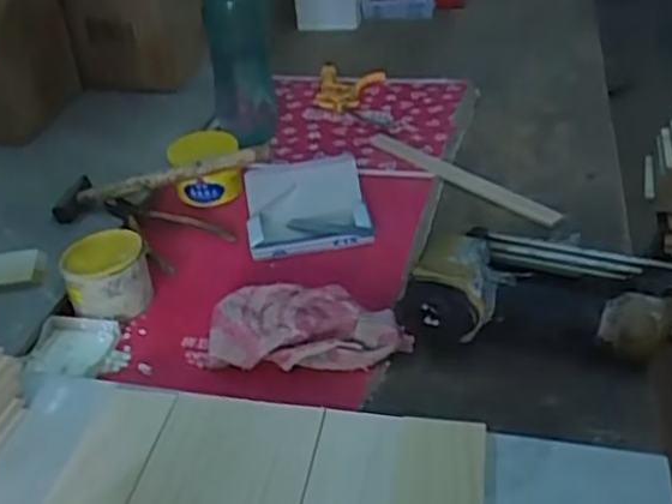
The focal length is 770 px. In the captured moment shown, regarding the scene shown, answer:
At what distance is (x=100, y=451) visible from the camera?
54.8cm

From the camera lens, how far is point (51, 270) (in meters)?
0.771

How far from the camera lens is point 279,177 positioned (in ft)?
2.873

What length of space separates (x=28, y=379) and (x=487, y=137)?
0.600 metres

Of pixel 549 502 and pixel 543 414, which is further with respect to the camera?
pixel 543 414

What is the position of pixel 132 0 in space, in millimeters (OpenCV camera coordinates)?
(-309, -382, 1150)

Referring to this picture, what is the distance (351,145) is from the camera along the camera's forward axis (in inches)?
39.49

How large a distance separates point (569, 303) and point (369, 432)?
201 mm

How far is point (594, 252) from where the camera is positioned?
706 millimetres

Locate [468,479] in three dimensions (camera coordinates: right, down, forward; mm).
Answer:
(96, 165, 560)

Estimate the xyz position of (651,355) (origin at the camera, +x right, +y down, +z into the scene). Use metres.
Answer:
(0.233, 0.077, 0.580)

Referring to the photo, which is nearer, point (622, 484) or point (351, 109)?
point (622, 484)

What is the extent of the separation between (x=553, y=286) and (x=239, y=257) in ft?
1.042

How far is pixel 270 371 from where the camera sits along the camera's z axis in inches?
24.98

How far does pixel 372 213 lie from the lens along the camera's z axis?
0.849 m

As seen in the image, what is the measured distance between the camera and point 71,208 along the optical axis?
2.795 feet

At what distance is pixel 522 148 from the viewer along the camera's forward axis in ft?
3.130

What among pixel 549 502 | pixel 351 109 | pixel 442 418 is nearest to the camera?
pixel 549 502

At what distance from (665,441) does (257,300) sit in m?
0.341

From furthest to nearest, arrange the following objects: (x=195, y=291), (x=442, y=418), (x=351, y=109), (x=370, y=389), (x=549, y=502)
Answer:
1. (x=351, y=109)
2. (x=195, y=291)
3. (x=370, y=389)
4. (x=442, y=418)
5. (x=549, y=502)

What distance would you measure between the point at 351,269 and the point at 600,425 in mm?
333

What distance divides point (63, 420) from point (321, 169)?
1.306ft

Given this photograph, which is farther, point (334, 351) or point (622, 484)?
point (334, 351)
